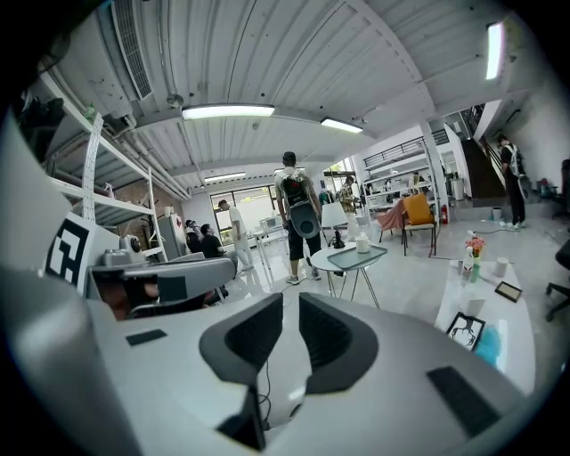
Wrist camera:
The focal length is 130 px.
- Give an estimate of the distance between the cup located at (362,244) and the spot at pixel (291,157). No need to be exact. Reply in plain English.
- The distance is about 1.4 m.
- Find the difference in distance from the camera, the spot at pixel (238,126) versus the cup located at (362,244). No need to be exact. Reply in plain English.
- The spot at pixel (238,126) is farther by 1.3 m.
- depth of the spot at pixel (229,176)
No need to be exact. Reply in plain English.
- About 3.5 m.
